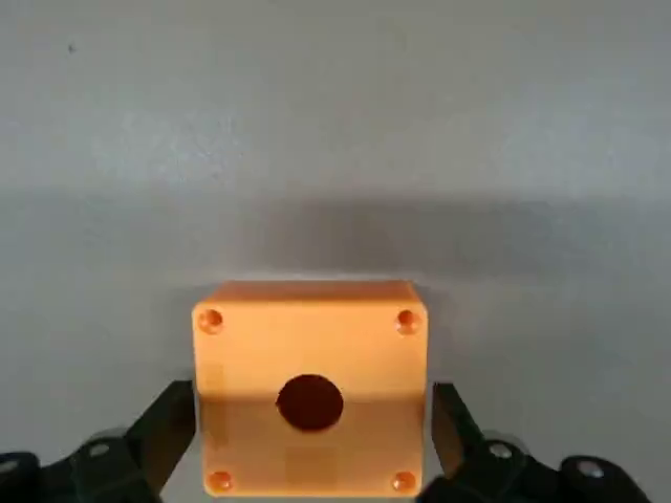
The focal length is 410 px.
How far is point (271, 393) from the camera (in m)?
0.13
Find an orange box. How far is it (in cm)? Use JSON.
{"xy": [310, 367], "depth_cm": 13.4}
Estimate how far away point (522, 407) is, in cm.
17.2
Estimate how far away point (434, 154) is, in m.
0.16
